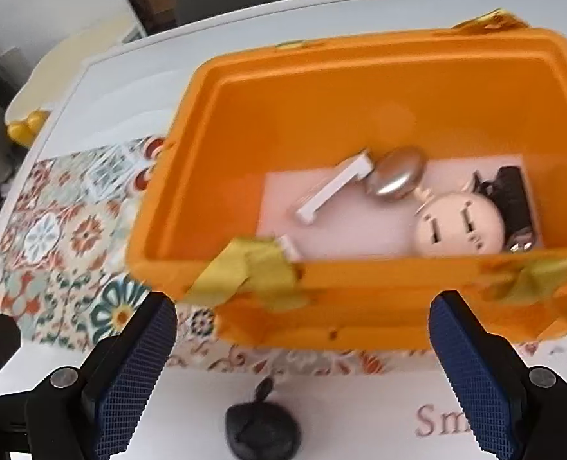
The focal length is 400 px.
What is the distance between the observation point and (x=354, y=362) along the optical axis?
296 millimetres

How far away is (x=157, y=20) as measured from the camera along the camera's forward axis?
1226 mm

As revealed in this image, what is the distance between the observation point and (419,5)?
1.675 feet

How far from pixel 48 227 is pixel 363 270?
0.470m

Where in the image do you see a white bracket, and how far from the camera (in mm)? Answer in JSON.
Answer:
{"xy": [335, 187], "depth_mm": 321}

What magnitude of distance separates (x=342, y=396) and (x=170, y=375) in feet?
0.498

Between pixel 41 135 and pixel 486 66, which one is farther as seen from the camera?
pixel 41 135

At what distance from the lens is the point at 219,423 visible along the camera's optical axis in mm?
298

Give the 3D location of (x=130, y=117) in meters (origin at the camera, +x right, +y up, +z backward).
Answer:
(-0.232, 0.165, -0.548)

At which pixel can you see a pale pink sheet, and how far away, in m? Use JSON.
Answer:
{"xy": [348, 226], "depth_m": 0.345}

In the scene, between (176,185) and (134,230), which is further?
(176,185)

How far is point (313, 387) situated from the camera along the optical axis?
29.5cm

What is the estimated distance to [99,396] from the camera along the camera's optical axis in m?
0.074

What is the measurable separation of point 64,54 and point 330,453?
68.97 inches

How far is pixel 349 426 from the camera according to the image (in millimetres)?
271

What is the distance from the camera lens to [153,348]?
0.328ft

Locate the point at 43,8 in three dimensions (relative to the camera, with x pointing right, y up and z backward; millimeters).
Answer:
(-1128, 982, -1367)

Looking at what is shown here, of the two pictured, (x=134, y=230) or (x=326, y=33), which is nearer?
(x=134, y=230)

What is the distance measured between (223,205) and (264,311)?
8.9 centimetres
